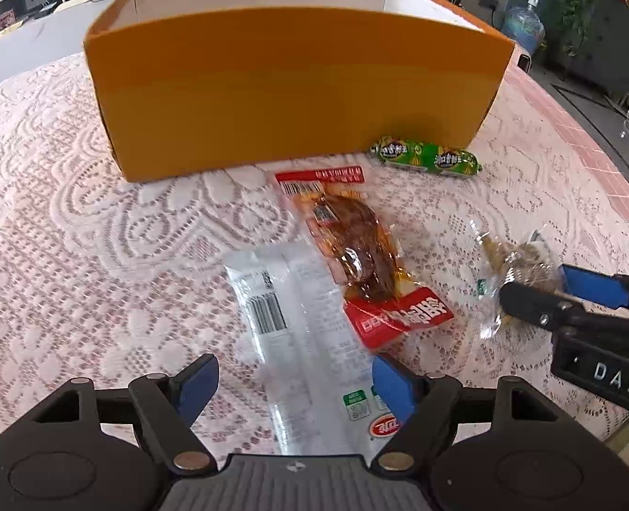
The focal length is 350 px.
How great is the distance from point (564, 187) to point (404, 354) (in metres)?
0.280

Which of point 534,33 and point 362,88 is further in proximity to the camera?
point 534,33

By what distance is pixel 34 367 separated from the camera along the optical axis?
0.141 m

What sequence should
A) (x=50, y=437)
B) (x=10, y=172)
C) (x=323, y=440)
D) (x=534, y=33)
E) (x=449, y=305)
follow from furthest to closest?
(x=534, y=33) > (x=10, y=172) > (x=449, y=305) > (x=323, y=440) > (x=50, y=437)

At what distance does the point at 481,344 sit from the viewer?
0.605ft

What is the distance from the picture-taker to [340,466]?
0.058m

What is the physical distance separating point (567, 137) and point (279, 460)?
0.524 meters

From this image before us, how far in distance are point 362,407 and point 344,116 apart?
0.604ft

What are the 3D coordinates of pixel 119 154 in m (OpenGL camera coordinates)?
(-0.125, 0.068, -0.194)

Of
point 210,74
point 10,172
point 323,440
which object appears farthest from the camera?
point 10,172

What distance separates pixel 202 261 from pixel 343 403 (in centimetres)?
11.1

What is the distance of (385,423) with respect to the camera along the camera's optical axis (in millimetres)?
144

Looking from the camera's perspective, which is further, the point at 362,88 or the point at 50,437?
the point at 362,88

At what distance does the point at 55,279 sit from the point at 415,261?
0.747 feet

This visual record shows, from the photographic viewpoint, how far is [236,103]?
0.640ft

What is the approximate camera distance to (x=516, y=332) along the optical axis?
0.629ft

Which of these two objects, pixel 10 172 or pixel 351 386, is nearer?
pixel 351 386

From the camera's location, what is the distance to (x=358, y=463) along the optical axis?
0.192ft

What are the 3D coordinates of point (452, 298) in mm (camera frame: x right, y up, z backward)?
(84, -25, -200)

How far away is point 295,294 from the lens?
6.85 inches

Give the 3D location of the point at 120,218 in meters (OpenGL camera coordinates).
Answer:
(-0.127, 0.026, -0.204)

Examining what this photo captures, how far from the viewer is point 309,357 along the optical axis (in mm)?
156

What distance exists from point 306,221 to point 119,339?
12.8 cm
